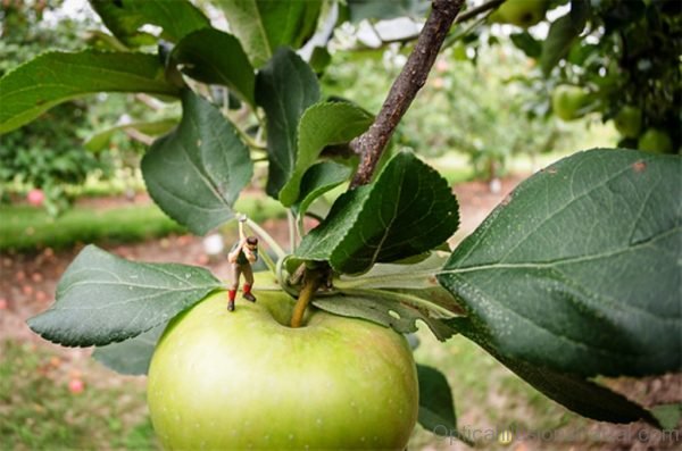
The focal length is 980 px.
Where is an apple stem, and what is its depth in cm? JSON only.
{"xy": [305, 297], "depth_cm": 27.0}
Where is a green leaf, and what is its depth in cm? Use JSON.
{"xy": [580, 267], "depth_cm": 22.2}
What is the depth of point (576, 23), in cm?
35.4
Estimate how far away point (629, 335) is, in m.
0.21
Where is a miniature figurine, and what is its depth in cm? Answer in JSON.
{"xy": [242, 265], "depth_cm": 26.0}
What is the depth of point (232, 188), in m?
0.32
